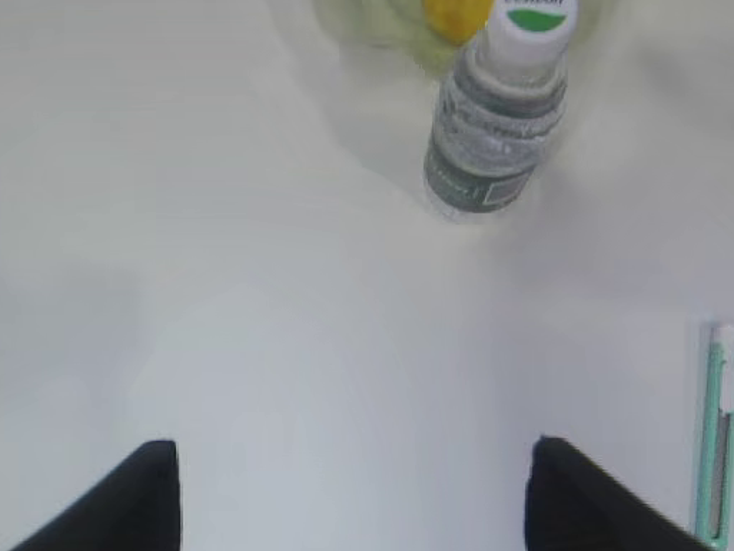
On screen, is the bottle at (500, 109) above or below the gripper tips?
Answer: above
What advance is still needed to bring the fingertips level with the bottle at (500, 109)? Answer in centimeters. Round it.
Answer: 22 cm
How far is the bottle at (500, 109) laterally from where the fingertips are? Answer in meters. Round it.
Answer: 0.07 m to the right
